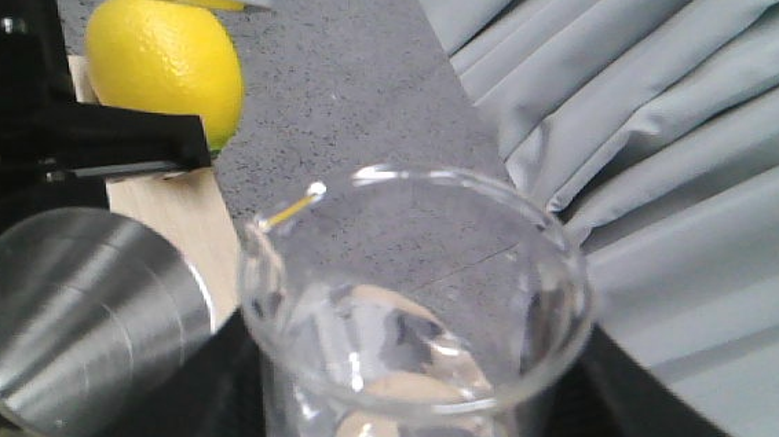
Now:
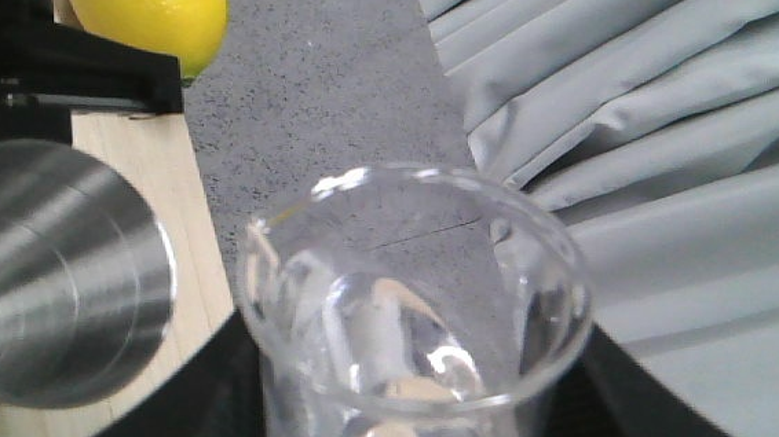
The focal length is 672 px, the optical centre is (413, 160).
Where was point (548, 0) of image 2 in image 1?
[564, 17]
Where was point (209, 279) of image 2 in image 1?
hidden
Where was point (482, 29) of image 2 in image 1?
[503, 55]
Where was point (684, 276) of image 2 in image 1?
[751, 274]
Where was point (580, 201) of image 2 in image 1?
[628, 211]
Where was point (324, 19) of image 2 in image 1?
[345, 71]
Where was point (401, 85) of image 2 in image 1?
[430, 123]
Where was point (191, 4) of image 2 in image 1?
[207, 80]
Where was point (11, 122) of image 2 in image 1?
moved
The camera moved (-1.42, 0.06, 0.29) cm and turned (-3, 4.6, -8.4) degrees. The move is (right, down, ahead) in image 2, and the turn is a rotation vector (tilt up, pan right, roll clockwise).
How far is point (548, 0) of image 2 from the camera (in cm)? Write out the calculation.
In image 1: (564, 17)
Lens distortion: small
With the camera's turn undone = (564, 17) rotated by (3, -4.6, 8.4) degrees = (531, 2)
Disparity in x = 531 − 548 = -17 px
Pixels from centre = 531 − 413 = 118 px
Depth = (focal length × move right − pixels from centre × move ahead) / disparity = (672 × (-1.42) − 118 × 0.29) / (-17) = (-954.24 − 34.22) / (-17) = -988.46 / (-17) = 58.1 cm
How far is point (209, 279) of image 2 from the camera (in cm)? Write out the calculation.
In image 1: hidden, so can't triangulate
Depth ≈ 31.9 cm
